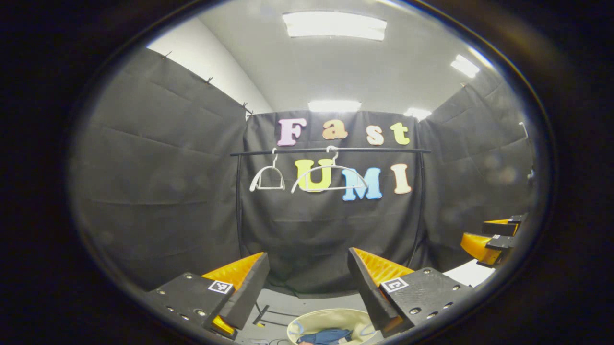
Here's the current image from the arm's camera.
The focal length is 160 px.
### i need the depth for point (x=218, y=103)
(in meters)
1.16

### i need the depth for point (x=349, y=153)
(in meters)
1.37

### i need the depth for point (x=339, y=216)
(in meters)
1.16

### i need the depth for point (x=327, y=204)
(in meters)
1.20

